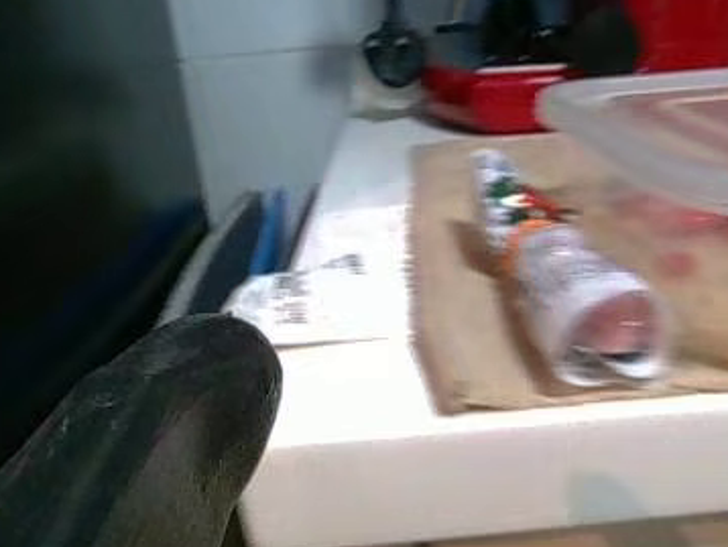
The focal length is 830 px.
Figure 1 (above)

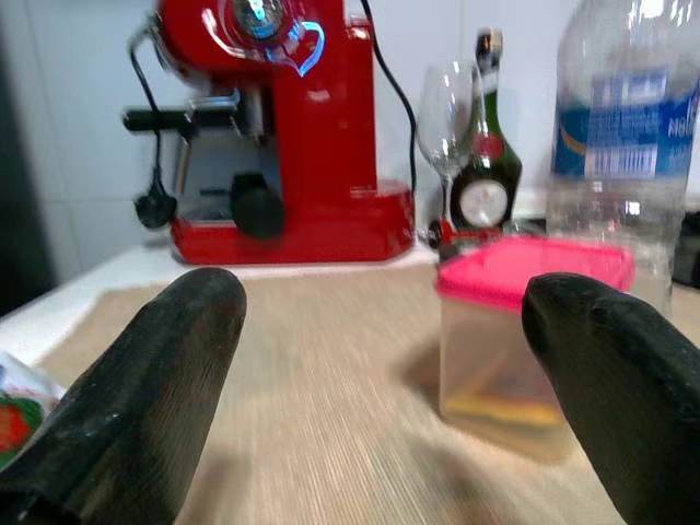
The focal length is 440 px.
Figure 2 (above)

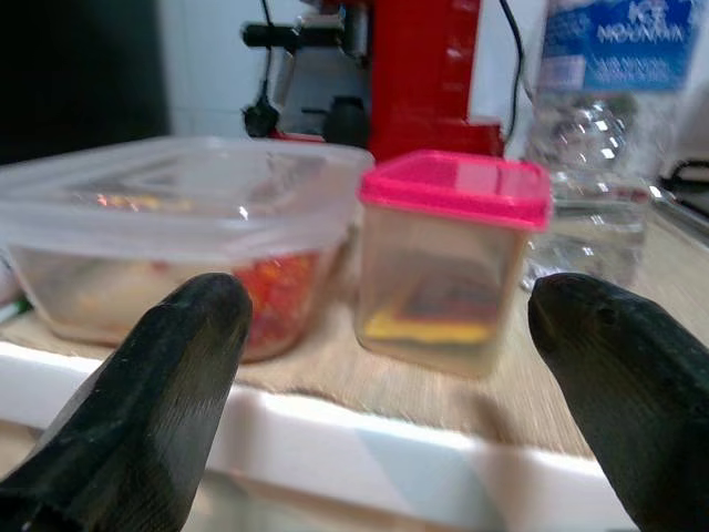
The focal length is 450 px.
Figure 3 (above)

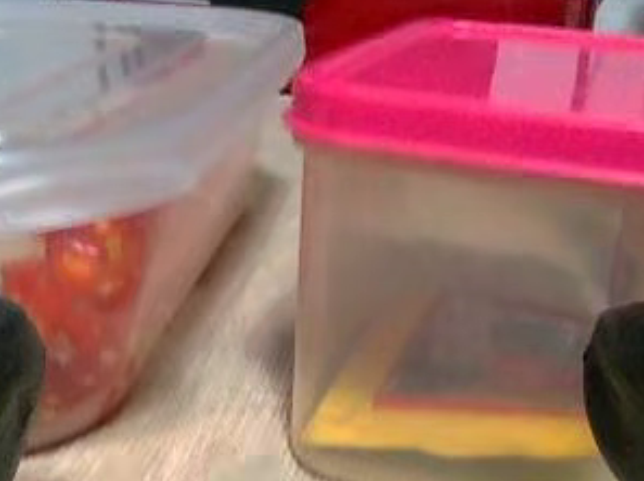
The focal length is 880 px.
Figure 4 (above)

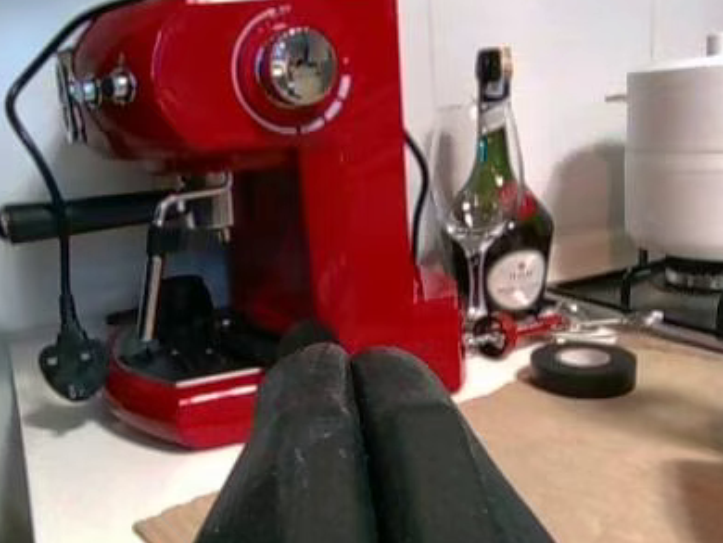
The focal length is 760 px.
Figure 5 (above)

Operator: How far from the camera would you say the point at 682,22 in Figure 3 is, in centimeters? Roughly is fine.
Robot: 18 cm
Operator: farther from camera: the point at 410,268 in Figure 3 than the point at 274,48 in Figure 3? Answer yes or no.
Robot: no
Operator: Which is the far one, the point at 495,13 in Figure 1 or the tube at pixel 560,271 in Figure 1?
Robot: the point at 495,13 in Figure 1
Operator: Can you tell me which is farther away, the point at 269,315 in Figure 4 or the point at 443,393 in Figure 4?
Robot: the point at 269,315 in Figure 4
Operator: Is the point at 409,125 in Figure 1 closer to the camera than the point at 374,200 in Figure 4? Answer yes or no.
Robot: no
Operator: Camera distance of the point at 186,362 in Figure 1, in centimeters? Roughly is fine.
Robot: 9 cm
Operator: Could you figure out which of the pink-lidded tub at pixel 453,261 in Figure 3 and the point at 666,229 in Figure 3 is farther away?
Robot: the point at 666,229 in Figure 3
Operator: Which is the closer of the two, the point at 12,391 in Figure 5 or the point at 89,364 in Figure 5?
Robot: the point at 89,364 in Figure 5
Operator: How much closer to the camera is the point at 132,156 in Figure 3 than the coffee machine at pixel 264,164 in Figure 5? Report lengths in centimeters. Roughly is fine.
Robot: 24 cm
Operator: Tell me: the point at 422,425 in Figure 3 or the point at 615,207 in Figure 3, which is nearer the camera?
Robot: the point at 422,425 in Figure 3
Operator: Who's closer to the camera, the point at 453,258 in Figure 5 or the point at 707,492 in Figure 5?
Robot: the point at 707,492 in Figure 5
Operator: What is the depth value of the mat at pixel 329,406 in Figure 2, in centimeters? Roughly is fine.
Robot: 21 cm
